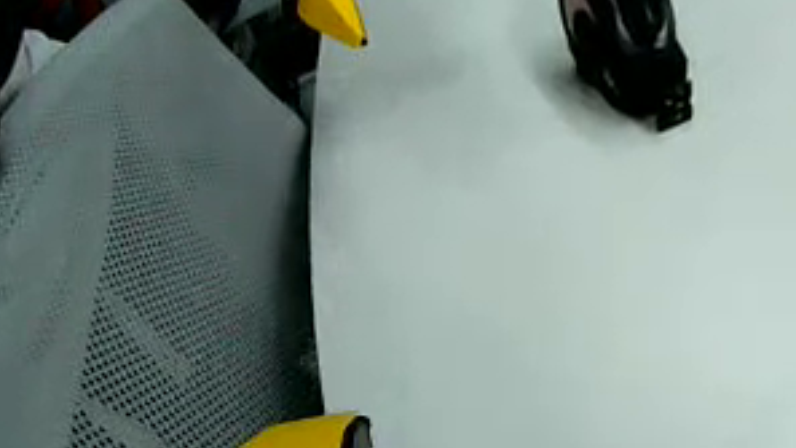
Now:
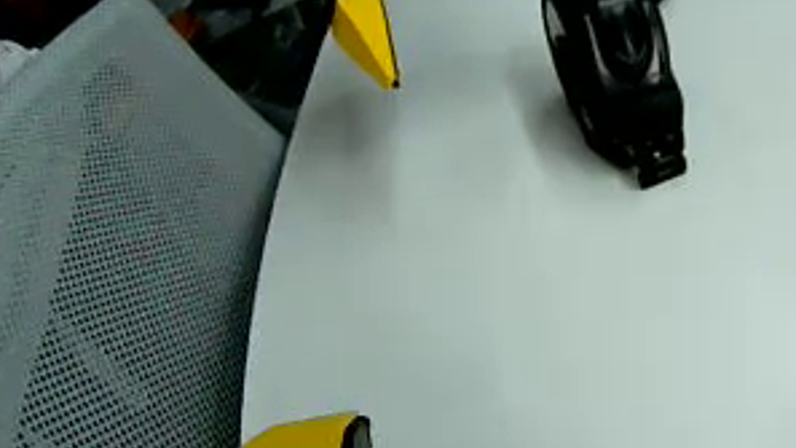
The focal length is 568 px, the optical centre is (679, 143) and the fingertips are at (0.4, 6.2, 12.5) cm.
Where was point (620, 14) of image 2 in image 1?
out of view
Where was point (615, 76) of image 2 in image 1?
[634, 40]
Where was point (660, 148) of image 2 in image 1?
[672, 98]
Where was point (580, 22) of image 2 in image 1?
out of view
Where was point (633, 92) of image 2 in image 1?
[647, 54]
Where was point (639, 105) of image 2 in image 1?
[654, 63]
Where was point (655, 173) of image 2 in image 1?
[669, 118]
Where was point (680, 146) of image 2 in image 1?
[687, 95]
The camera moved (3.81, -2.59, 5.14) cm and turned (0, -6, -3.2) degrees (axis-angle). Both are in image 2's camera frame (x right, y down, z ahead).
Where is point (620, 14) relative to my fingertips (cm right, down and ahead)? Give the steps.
Same point in image 1: out of view, so can't triangulate
Depth ≈ 24.1 cm
Right of the camera ≈ -2.6 cm
Down from the camera ≈ -5.6 cm
From the fingertips = (right, down, depth) - fingertips = (-2.6, -5.6, 24.1) - (0.4, 6.2, 12.5) = (-3.0, -11.8, 11.6) cm
Between the fingers? no
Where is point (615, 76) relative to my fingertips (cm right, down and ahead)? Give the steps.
Same point in image 1: (634, 40)
Lens distortion: small
Without the rotation = (634, 40) rotated by (0, 6, 3.2) degrees = (699, 40)
Parallax in x = 699 - 615 = 84 px
Pixels from centre = 699 - 679 = 20 px
Depth = (focal length * move right - pixels from centre * move ahead) / parallax = (568 * 3.81 - 20 * 5.14) / 84 = (2164.08 - 102.8) / 84 = 2061.28 / 84 = 24.5 cm
Right of the camera = (x - centre x) * depth / focal length = (615 - 679) * 24.5 / 568 = -2.8 cm
Down from the camera = (y - centre y) * depth / focal length = (76 - 143) * 24.5 / 568 = -2.9 cm
From the fingertips = (right, down, depth) - fingertips = (-2.8, -2.9, 24.5) - (0.4, 6.2, 12.5) = (-3.2, -9.1, 12.0) cm
Between the fingers? no
